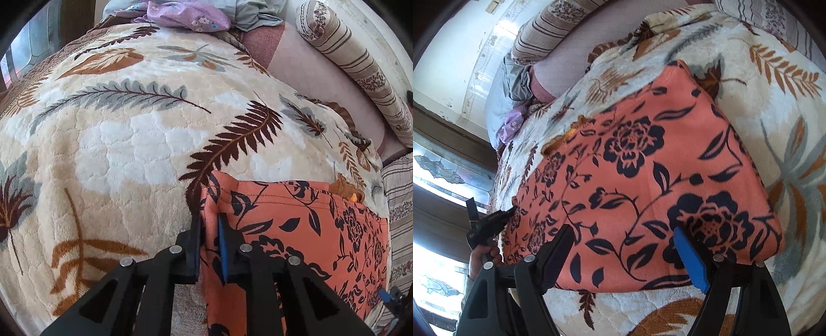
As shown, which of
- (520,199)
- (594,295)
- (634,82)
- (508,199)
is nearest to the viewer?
(594,295)

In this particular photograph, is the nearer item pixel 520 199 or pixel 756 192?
pixel 756 192

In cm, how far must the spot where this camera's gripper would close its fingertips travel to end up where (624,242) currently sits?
1.6

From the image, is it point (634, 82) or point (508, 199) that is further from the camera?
point (508, 199)

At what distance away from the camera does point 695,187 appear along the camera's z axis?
11.3cm

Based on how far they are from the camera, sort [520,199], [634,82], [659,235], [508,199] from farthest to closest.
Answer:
[508,199], [520,199], [634,82], [659,235]

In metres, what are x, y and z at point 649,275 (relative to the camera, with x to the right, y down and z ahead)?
(0.021, 0.071, 0.105)

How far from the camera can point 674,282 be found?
0.096 metres

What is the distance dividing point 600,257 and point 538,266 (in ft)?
0.250

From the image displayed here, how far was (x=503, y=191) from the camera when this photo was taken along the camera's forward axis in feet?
1.772

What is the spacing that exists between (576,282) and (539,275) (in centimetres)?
9.7

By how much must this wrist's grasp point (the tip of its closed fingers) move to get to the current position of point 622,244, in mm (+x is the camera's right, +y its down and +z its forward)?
(-1, 17, 0)

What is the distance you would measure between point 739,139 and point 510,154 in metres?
0.869

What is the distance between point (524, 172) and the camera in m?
0.427

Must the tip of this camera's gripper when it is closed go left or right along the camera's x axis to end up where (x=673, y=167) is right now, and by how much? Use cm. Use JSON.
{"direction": "right", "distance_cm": 4.3}

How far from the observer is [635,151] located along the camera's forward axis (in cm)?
16.5

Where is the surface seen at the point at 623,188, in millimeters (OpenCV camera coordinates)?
(1, 7, 157)

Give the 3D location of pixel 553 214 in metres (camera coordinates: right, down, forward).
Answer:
(-0.101, 0.047, 0.212)

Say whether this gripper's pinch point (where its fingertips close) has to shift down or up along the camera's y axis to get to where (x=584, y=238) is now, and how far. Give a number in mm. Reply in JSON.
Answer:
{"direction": "down", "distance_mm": 22}

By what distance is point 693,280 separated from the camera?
0.068 m

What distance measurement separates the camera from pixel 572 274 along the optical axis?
14.3 centimetres

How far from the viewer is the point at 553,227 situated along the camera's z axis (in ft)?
0.642

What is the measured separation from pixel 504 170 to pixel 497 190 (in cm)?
11.0

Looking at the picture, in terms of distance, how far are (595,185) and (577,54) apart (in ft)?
1.646

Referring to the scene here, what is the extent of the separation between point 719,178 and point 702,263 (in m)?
0.066

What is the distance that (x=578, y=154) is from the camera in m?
0.226

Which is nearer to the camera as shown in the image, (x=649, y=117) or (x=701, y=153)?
(x=701, y=153)
